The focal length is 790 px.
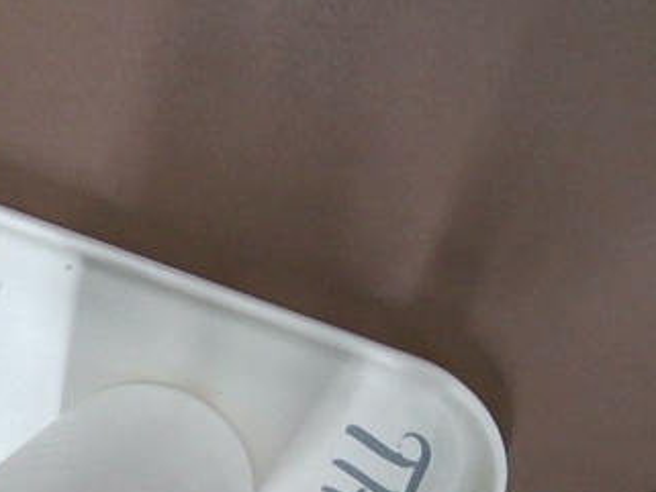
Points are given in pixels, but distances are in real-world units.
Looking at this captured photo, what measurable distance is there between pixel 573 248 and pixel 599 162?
2.2 centimetres

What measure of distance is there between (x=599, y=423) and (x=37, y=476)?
5.71 inches

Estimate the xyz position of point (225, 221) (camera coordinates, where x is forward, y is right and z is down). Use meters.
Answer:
(0.202, -0.026, -0.006)

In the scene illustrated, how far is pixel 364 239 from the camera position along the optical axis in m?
0.203

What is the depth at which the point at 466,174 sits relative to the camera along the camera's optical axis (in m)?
0.199

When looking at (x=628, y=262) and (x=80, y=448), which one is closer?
(x=80, y=448)

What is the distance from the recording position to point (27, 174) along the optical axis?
0.655 ft

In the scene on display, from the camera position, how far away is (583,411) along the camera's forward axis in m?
0.212

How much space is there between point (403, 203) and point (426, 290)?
0.078 feet

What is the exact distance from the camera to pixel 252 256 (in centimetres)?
20.4

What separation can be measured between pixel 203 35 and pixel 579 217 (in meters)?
0.103

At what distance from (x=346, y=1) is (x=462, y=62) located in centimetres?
3.1

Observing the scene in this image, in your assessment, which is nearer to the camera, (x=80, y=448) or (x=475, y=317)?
(x=80, y=448)

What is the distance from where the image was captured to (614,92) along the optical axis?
19.5 centimetres

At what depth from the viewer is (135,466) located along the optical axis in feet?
0.502

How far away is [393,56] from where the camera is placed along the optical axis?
0.193 m

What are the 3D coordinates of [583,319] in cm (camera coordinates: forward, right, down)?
(20.7, 6.5, 1.9)

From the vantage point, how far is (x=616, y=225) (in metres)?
0.202

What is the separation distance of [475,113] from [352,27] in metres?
0.036

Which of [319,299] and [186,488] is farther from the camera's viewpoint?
[319,299]

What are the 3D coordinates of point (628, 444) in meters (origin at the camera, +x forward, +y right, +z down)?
(0.214, 0.080, 0.053)
